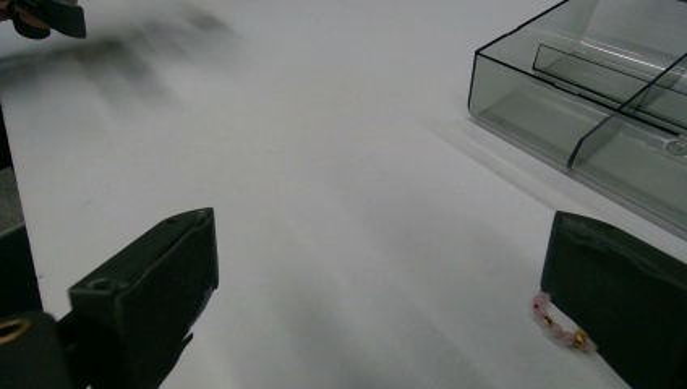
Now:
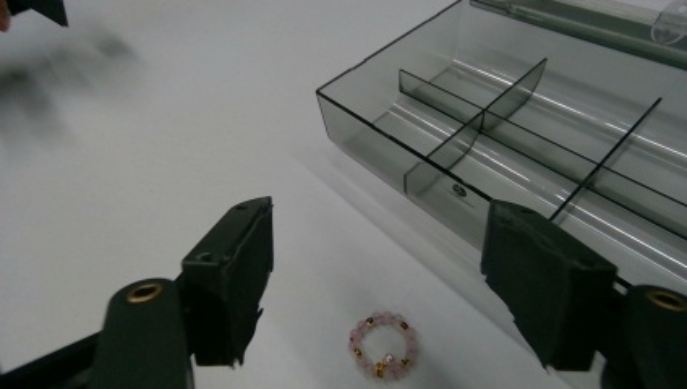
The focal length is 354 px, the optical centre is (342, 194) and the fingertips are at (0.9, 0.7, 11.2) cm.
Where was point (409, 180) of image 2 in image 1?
[584, 143]
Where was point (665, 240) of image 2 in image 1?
out of view
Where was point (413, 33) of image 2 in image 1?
[561, 6]
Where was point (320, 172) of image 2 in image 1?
[454, 142]
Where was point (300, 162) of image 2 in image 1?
[430, 132]
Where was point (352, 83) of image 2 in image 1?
[506, 48]
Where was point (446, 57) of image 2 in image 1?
[576, 39]
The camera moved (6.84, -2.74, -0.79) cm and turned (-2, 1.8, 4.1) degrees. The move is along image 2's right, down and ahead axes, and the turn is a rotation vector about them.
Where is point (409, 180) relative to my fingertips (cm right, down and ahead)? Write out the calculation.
In image 1: (584, 143)
Lens distortion: small
With the camera's turn undone = (584, 143) rotated by (2, -1.8, -4.1) degrees = (565, 115)
Shift in x = 565 - 409 = 156 px
Pixels from centre = 565 - 342 = 223 px
Depth = (focal length × move right - pixels from centre × move ahead) / shift = (354 × 6.84 - 223 × (-0.79)) / 156 = (2421.36 - (-176.17)) / 156 = 2597.53 / 156 = 16.7 cm
Right of the camera = (x - centre x) × depth / focal length = (409 - 342) × 16.7 / 354 = 3.2 cm
Down from the camera = (y - centre y) × depth / focal length = (180 - 194) × 16.7 / 354 = -0.7 cm
Offset = (right, down, depth) - fingertips = (3.2, -0.7, 16.7) - (0.9, 0.7, 11.2) = (2.3, -1.4, 5.5) cm
Is that point where the fingertips would close? no
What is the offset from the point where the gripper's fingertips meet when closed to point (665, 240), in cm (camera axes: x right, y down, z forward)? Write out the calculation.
In image 1: out of view, so can't triangulate
Depth ≈ 14.9 cm
Right of the camera = (x - centre x) × depth / focal length = (665 - 342) × 14.9 / 354 = 13.6 cm
Down from the camera = (y - centre y) × depth / focal length = (240 - 194) × 14.9 / 354 = 1.9 cm
Offset = (right, down, depth) - fingertips = (13.6, 1.9, 14.9) - (0.9, 0.7, 11.2) = (12.7, 1.2, 3.7) cm
Is that point where the fingertips would close? no
